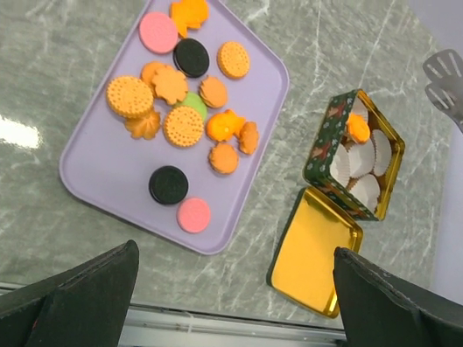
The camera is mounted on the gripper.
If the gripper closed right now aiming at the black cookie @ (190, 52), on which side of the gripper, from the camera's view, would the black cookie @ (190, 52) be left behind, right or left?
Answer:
left
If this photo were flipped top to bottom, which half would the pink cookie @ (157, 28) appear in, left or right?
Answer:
left
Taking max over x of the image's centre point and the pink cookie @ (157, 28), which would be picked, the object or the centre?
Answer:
the centre
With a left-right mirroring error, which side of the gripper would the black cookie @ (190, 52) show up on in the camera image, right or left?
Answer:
right
